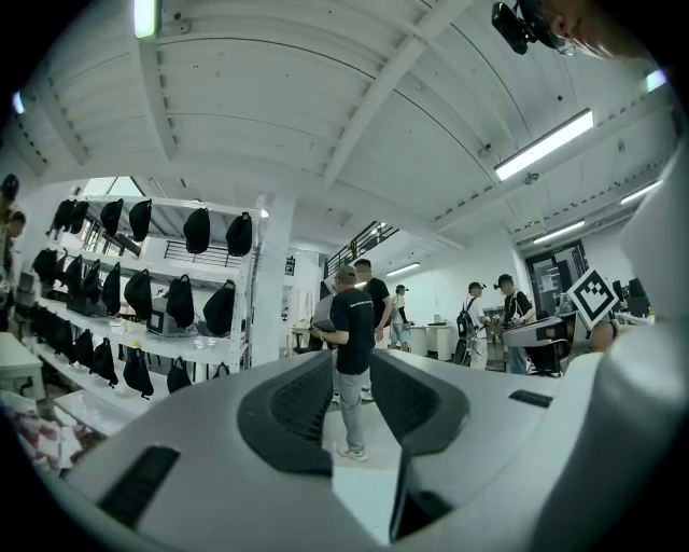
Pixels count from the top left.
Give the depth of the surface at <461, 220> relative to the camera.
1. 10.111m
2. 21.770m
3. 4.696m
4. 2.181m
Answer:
4
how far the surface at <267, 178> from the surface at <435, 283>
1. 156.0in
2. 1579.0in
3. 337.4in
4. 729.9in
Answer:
1
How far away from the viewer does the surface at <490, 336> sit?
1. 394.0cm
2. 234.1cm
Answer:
2
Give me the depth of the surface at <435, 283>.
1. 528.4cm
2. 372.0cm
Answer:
2
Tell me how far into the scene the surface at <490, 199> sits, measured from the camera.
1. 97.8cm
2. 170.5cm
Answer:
2
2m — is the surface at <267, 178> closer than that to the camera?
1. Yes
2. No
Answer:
1
